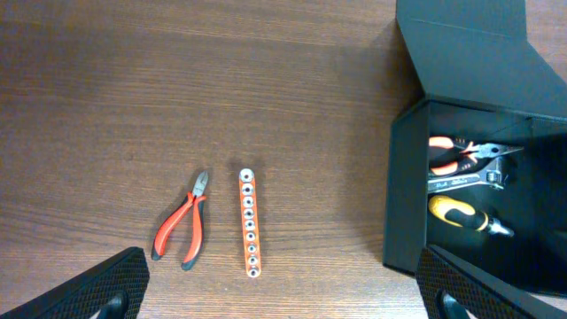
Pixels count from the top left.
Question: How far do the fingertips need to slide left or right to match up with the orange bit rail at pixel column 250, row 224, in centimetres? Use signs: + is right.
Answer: -3.8

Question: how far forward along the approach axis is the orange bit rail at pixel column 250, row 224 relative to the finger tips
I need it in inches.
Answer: 7.4

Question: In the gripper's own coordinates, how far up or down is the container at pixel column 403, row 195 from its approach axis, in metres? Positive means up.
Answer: -0.105

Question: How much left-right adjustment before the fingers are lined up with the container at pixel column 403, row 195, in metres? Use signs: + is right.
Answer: +0.134

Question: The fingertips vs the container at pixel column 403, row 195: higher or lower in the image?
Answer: lower

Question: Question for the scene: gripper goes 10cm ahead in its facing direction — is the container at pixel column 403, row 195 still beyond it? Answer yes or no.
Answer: yes

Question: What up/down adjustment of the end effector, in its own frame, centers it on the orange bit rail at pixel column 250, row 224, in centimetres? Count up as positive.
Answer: -13.6

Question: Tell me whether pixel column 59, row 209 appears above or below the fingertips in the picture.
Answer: above

